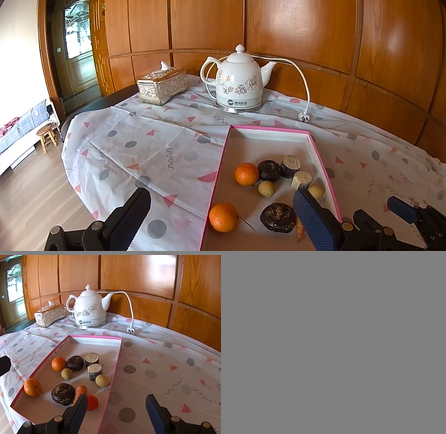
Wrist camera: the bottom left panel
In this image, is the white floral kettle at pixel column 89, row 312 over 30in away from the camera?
no
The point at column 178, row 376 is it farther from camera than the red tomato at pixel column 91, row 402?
yes
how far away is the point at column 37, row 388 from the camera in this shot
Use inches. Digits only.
7.3
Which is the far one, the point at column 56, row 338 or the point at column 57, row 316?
point at column 57, row 316
